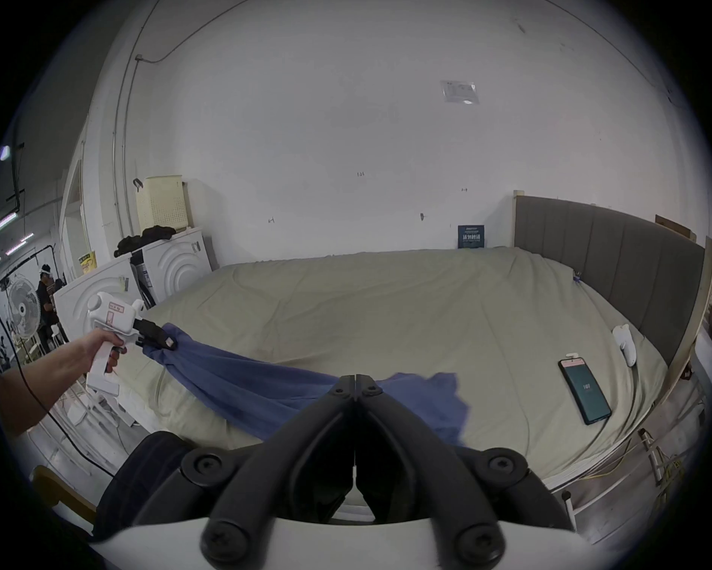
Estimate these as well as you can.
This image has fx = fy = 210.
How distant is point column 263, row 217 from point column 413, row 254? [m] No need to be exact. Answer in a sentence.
Between point column 413, row 254 and point column 263, row 217, the distance is 1.03 m.
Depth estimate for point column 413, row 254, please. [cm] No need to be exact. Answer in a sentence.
From the viewpoint of this photo, point column 413, row 254 is 110 cm away.
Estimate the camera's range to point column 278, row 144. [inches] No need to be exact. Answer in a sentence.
Point column 278, row 144 has a depth from the camera of 45 in.
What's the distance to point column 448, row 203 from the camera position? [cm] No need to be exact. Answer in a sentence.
The depth of point column 448, row 203 is 114 cm.
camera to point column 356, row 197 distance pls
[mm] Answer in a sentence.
From the lens, point column 356, row 197 is about 1218 mm away.
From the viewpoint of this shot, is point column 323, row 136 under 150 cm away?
yes
